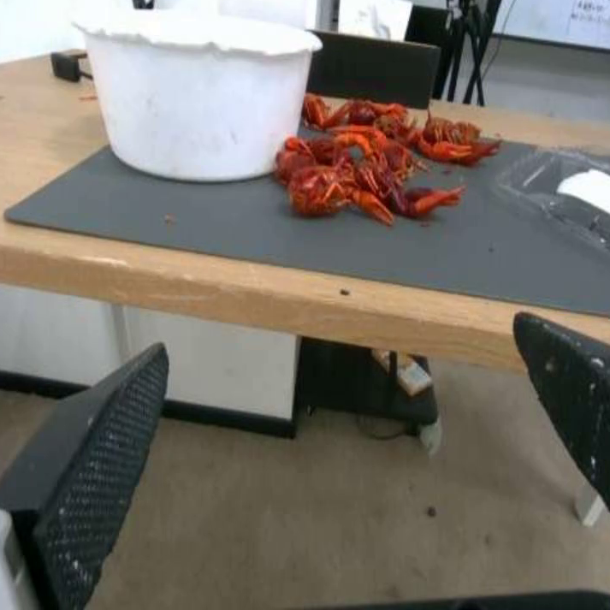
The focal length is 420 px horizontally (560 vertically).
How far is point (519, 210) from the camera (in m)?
0.393
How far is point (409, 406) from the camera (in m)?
1.262
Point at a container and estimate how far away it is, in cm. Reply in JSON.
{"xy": [199, 91], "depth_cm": 32.4}
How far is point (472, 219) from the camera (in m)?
0.365
